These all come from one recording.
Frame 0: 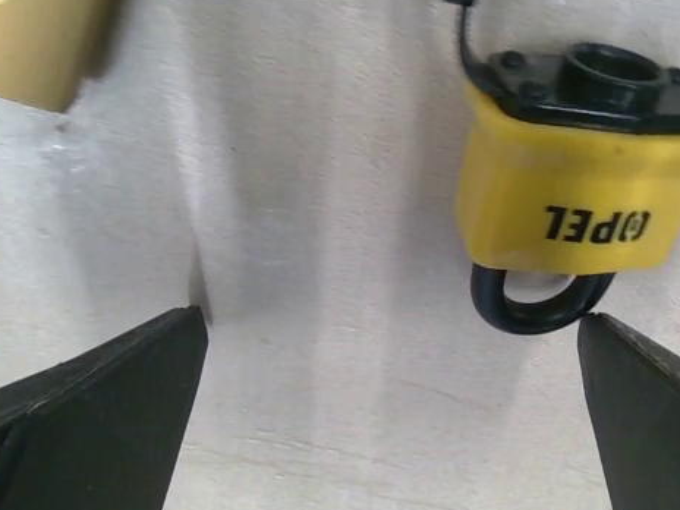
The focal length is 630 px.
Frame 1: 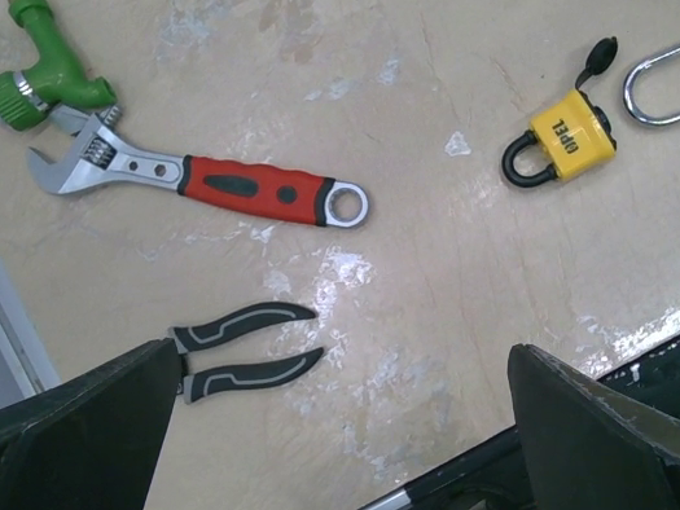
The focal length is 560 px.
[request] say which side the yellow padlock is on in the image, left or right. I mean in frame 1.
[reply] right
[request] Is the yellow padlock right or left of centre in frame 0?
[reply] right
